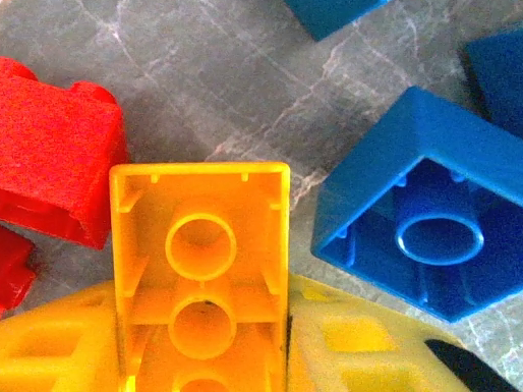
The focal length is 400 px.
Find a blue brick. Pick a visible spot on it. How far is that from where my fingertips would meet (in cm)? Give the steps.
Where the fingertips would meet: pixel (208, 296), depth ≈ 9.4 cm
Blue brick: pixel (426, 208), depth ≈ 6.6 cm
Forward = object depth - fingertip depth = 6.6 - 9.4 = -2.8 cm
Right of the fingertips ≈ 3.6 cm
Down from the fingertips ≈ -2.5 cm
Distance = √(forward² + right² + down²) = √((-2.8)² + 3.6² + (-2.5)²) = 5.2 cm
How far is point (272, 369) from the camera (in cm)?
7.5
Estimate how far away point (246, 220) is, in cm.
7.9
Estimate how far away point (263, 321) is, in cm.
7.3
